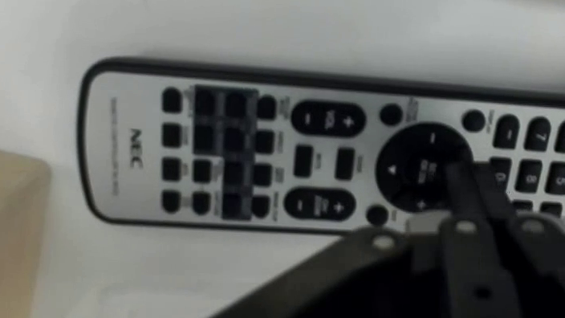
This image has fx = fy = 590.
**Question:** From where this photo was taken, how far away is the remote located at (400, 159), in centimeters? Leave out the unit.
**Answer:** 17.7

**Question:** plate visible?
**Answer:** no

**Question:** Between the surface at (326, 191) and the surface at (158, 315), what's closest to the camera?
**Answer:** surface at (326, 191)

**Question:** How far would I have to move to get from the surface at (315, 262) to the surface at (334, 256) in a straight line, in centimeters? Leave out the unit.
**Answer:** 0.4

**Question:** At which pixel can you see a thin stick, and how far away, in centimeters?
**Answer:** no thin stick in view

